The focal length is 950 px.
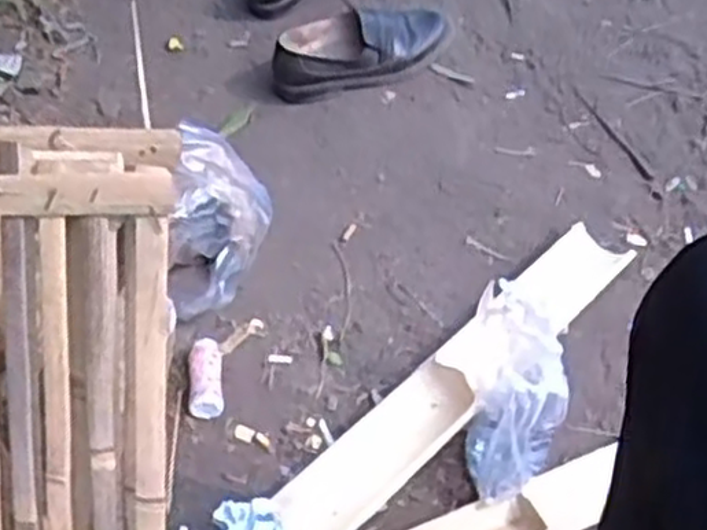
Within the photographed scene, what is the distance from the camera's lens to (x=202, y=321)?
1096mm

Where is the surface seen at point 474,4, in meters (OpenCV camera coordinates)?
(0.180, -0.389, 1.433)

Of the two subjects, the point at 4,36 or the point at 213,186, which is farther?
the point at 4,36

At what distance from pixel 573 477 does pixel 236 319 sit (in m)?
0.418

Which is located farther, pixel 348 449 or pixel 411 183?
pixel 411 183

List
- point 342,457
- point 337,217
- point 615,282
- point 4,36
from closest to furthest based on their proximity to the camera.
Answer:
point 342,457
point 615,282
point 337,217
point 4,36

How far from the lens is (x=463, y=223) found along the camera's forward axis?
119.7 cm

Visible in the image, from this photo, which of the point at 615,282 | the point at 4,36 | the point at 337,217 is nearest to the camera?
the point at 615,282

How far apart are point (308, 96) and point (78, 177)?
2.222 ft

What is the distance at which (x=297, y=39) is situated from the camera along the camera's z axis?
4.311 ft

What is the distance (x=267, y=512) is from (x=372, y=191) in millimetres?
493

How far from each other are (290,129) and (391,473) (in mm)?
535

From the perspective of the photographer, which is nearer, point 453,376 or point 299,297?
point 453,376

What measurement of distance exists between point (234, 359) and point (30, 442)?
1.197 feet

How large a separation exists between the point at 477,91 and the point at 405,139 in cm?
14.4

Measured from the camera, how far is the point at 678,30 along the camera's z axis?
1424mm

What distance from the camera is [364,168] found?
125.6 centimetres

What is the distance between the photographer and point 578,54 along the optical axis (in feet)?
4.616

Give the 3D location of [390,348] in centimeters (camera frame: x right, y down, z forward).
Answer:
(4.1, 9.4, 107.4)

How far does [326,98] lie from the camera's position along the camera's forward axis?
1.322 meters

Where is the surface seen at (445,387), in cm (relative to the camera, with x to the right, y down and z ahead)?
(9.6, 12.9, 100.5)

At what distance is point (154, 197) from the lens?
683mm

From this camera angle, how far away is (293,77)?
4.320ft
